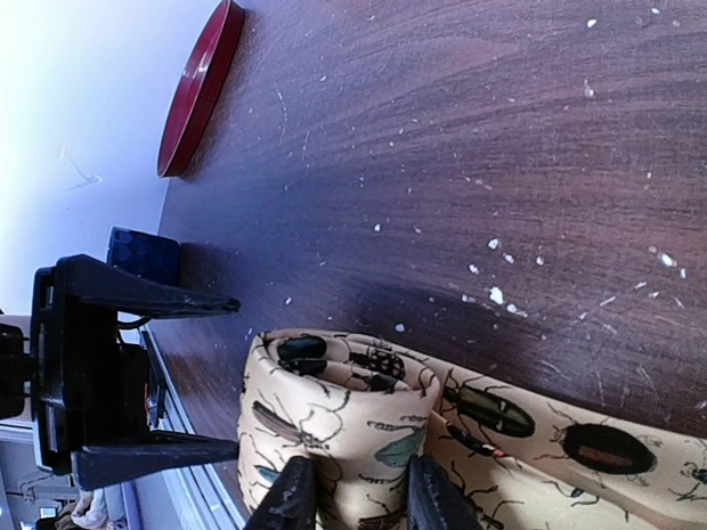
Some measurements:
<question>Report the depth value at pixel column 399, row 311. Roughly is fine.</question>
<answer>Estimated at 5 in.</answer>
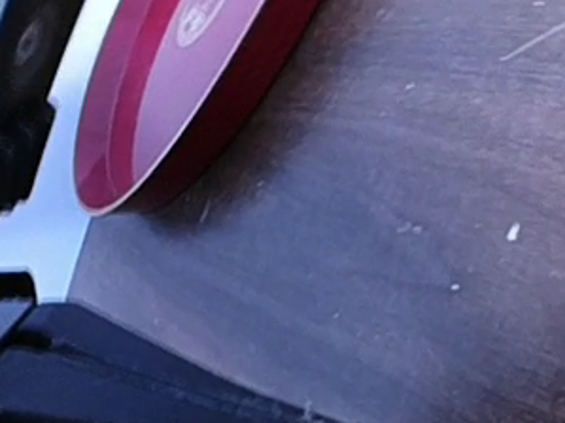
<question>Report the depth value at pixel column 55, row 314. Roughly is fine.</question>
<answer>Estimated at 5 in.</answer>
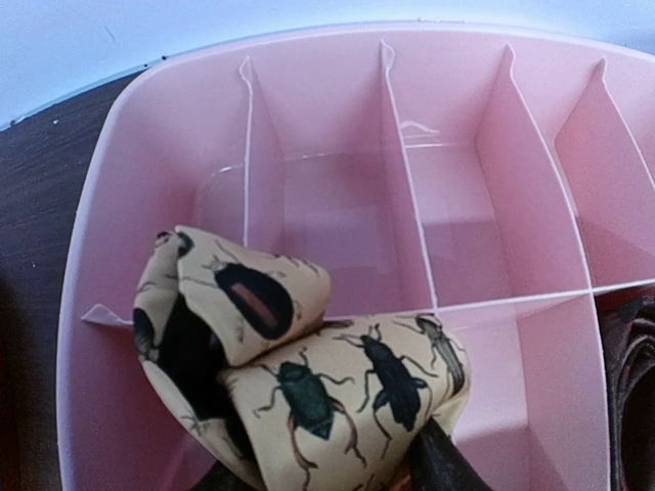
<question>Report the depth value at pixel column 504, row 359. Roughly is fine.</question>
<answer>Estimated at 6 in.</answer>
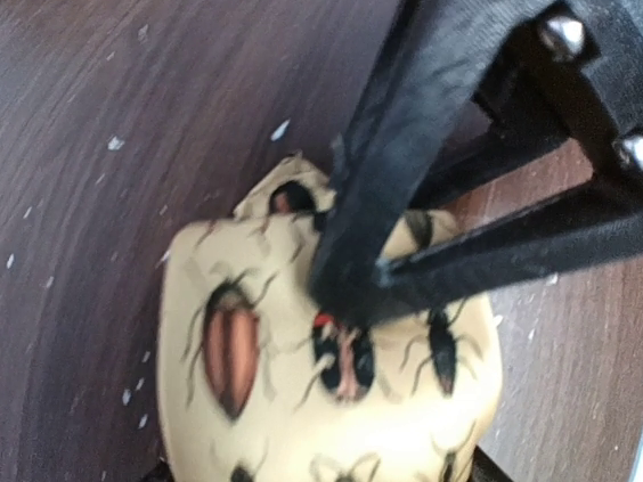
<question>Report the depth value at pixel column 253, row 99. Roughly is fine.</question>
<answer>Estimated at 6 in.</answer>
